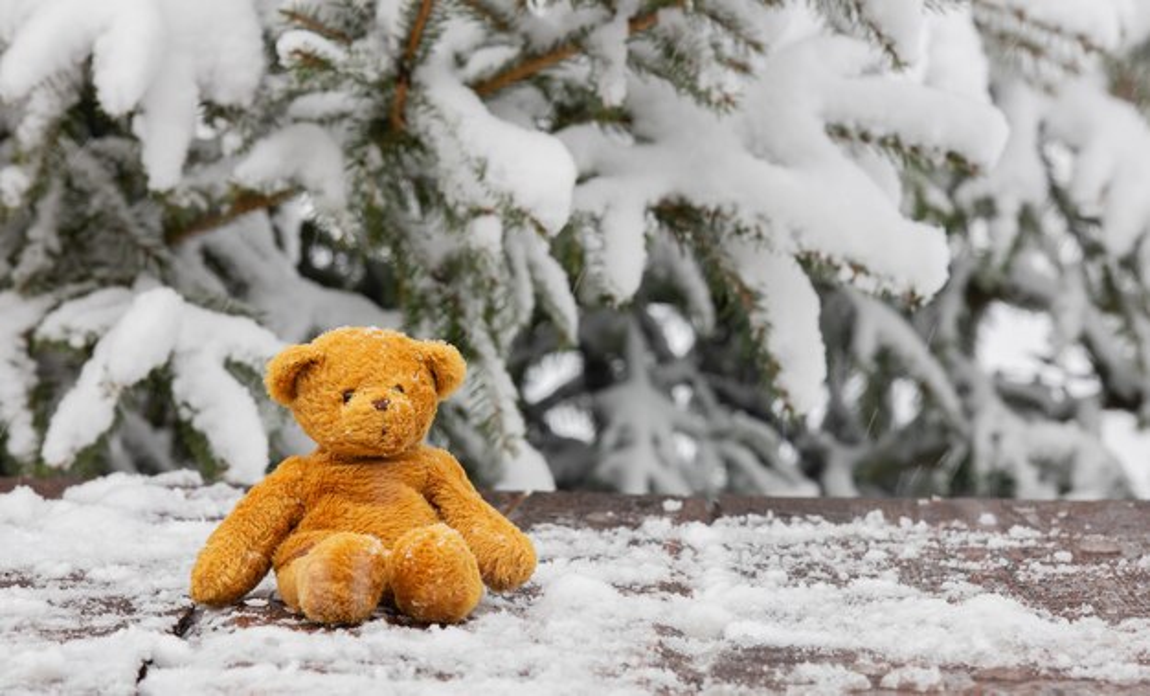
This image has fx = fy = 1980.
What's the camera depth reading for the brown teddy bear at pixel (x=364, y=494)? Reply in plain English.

The distance between the lens and the brown teddy bear at pixel (x=364, y=494) is 117.1 centimeters.

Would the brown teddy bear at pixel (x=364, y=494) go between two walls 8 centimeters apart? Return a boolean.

false

